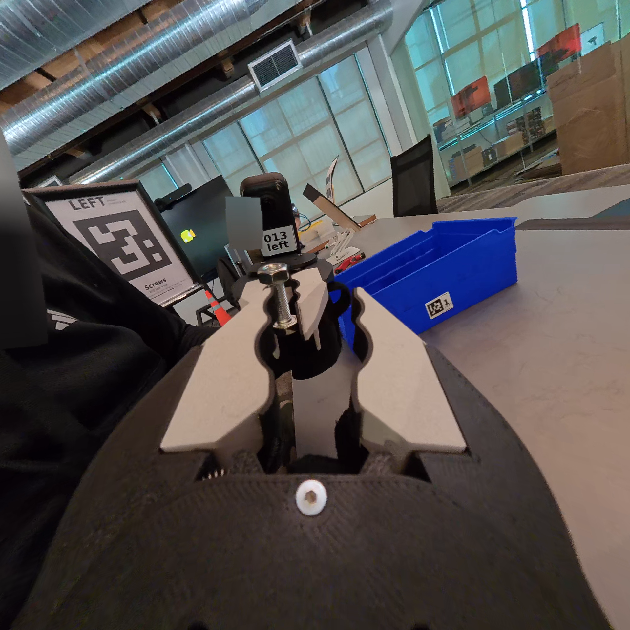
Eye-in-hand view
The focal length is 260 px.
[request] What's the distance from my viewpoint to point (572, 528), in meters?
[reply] Roughly 0.166m.
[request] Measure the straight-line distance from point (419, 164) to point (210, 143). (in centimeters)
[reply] approx 427.0cm
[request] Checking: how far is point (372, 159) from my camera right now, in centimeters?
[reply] Close to 489.8cm.
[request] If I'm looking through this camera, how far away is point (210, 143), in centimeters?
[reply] Close to 445.3cm.
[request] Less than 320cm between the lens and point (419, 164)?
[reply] yes
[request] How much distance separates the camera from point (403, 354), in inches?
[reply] It's roughly 3.5in from the lens.
